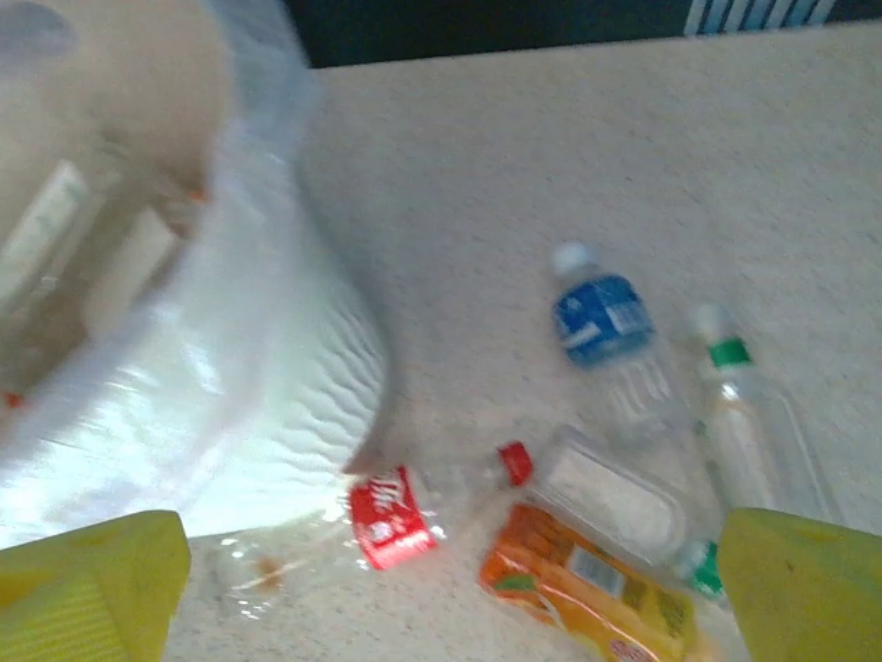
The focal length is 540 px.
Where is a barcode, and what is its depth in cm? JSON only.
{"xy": [583, 564], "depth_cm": 33.2}
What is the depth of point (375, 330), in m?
0.384
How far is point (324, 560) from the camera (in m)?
0.411
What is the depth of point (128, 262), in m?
0.308
